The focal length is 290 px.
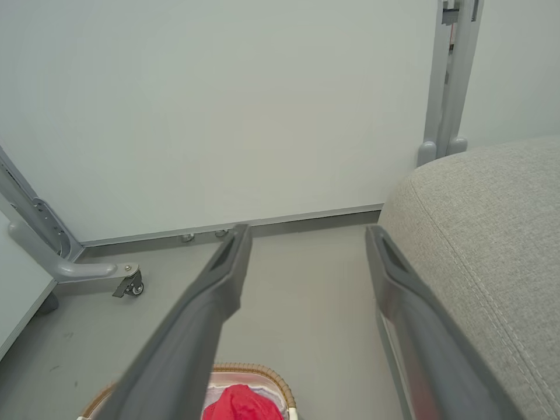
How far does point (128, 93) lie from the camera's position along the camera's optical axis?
0.568m

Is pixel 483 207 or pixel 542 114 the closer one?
pixel 483 207

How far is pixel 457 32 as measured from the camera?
0.487 m

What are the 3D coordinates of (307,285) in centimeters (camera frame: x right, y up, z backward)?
(6.3, -17.3, -64.9)

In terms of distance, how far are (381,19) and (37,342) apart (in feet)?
3.273

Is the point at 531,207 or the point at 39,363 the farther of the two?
the point at 39,363

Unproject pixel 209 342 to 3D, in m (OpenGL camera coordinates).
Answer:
(-0.018, -0.034, -0.074)

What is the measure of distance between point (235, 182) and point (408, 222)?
444 millimetres

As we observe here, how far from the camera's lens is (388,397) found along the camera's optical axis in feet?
1.448

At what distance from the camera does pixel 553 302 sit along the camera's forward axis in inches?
7.24

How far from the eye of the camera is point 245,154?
64.0 cm

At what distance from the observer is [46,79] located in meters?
0.554

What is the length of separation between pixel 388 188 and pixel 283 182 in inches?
10.06

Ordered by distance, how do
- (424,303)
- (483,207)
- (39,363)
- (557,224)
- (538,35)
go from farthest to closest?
(39,363) > (538,35) > (483,207) > (557,224) > (424,303)

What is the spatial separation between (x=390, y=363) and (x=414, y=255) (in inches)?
11.09

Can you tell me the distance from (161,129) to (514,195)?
0.610 metres

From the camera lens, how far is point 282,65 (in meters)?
0.529

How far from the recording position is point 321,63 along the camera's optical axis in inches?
20.69

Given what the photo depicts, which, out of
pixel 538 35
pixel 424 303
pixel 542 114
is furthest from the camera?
pixel 542 114

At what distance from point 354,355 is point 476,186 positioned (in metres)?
0.366

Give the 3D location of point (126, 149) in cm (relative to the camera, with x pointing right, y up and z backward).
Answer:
(-33.3, 13.2, -64.1)

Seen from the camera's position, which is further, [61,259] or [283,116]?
[61,259]

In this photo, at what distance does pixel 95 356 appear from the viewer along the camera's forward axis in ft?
2.014
